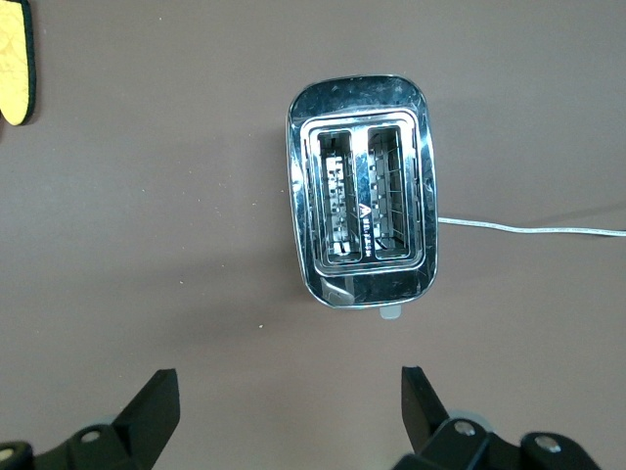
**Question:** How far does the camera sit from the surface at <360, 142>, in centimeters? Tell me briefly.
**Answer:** Along the camera's viewing axis, the surface at <360, 142> is 39.8cm out.

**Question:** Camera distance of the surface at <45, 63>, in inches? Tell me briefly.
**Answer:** The distance from the camera to the surface at <45, 63> is 22.3in.

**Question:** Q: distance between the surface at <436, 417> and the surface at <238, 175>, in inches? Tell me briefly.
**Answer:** From the surface at <436, 417> to the surface at <238, 175> it is 20.2in.

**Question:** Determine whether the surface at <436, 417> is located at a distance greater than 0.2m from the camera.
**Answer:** nope

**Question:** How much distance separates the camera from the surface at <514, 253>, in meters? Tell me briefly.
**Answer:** The camera is separated from the surface at <514, 253> by 0.583m.

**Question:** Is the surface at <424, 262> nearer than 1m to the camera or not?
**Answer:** yep

